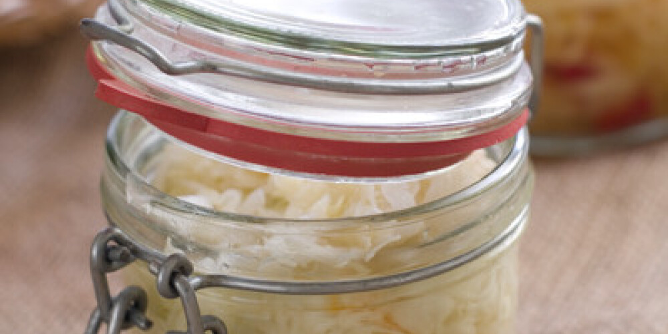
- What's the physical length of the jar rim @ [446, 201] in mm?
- 82 mm
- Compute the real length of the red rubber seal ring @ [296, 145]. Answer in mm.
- 82 mm
